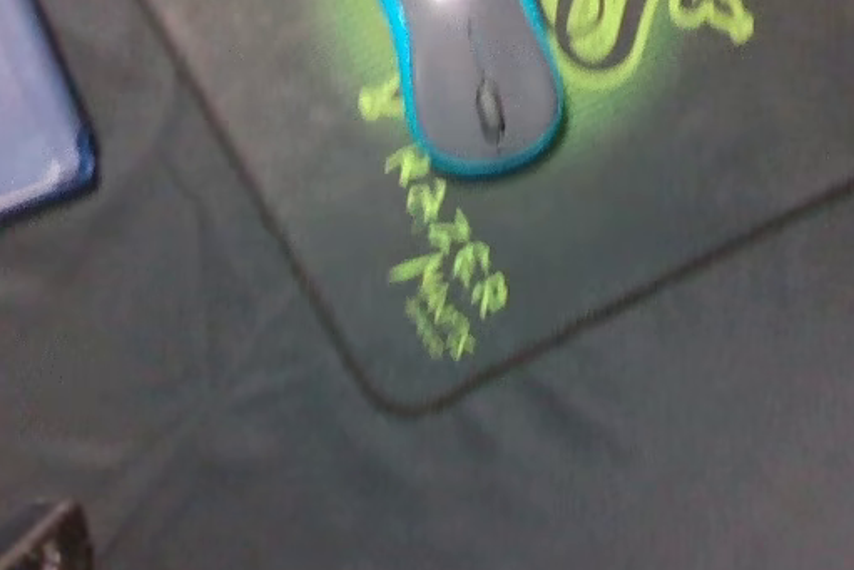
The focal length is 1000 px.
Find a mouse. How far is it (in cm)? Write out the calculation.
Position in the image: (478, 69)
Edge pixels: (398, 63), (542, 21)
Apparent size = sqrt((542 - 398)**2 + (63 - 21)**2) = 150 px
True size ~ 5.4 cm
Depth = focal length * true size / apparent size = 1000 * 5.4 / 150 = 36.0 cm
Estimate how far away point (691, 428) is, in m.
0.40
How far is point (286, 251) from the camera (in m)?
0.39
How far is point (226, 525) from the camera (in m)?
0.39
